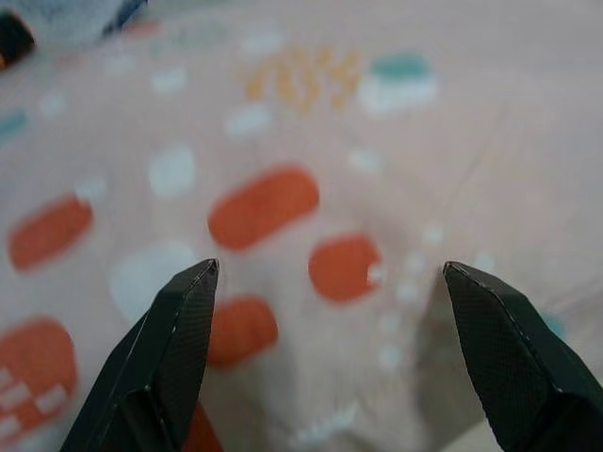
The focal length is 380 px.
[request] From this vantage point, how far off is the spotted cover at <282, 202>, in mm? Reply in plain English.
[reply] The estimated depth of the spotted cover at <282, 202> from the camera is 125 mm.
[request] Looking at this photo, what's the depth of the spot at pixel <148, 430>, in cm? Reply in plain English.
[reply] From the lens, the spot at pixel <148, 430> is about 7 cm away.
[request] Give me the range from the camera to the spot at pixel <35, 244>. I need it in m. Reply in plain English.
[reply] The z-distance from the camera to the spot at pixel <35, 244> is 0.13 m.
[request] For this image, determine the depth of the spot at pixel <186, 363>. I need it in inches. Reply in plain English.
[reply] The distance from the camera to the spot at pixel <186, 363> is 3 in.
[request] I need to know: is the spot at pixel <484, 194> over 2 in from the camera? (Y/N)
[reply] Y
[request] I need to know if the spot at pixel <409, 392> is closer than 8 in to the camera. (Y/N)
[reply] Y
